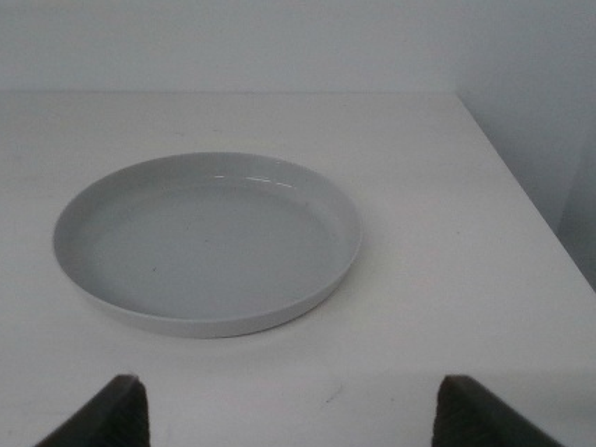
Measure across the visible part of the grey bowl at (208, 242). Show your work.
Real size ≈ 18.4 cm
Opposite edges: (53, 245), (362, 245)
Apparent size = 362 − 53 = 309 px
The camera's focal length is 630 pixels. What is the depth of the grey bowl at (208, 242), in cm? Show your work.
Depth = focal length × real size ÷ apparent size = 630 × 18.4 ÷ 309 = 37.5 cm
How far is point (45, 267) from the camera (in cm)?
38.8
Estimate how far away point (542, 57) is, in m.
0.603
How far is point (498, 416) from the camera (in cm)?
9.7
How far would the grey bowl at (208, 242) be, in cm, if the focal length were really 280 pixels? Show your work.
Depth = focal length × real size ÷ apparent size = 280 × 18.4 ÷ 309 = 16.7 cm
